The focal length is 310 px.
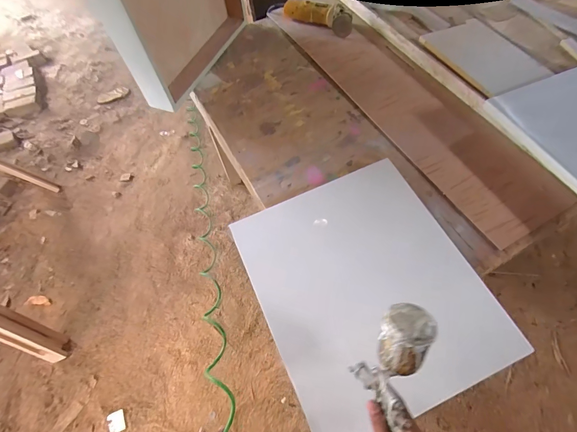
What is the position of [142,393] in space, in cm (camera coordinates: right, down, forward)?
(-61.1, 74.7, 129.7)

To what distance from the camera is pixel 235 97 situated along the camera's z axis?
102.5cm

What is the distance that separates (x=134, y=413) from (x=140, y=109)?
72.27 inches

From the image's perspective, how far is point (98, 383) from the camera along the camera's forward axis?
132.4 cm

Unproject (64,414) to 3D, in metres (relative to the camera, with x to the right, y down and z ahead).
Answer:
(-0.918, 0.815, 1.272)

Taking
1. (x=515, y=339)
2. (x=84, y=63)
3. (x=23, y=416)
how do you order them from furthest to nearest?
(x=84, y=63)
(x=23, y=416)
(x=515, y=339)

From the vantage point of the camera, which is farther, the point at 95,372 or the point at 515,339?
the point at 95,372

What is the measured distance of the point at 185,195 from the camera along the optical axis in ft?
5.901

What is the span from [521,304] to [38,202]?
2.490m

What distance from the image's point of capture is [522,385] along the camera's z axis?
119.3 cm

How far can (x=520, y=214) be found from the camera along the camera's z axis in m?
0.765

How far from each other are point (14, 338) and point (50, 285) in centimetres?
33.9

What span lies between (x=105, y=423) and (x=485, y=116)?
5.747 ft

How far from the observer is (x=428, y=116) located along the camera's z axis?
91.2 cm

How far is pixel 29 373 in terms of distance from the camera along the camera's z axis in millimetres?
1343

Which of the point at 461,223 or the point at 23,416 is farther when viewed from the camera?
the point at 23,416

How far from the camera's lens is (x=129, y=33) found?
32.48 inches

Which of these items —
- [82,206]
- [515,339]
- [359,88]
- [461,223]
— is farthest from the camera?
[82,206]

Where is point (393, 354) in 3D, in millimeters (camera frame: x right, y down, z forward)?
(165, 218, 478)

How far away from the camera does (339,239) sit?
76.8 cm

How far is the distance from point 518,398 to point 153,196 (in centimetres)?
197.2

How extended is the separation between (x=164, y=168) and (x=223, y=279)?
33.26 inches

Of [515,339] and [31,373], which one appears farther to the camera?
[31,373]
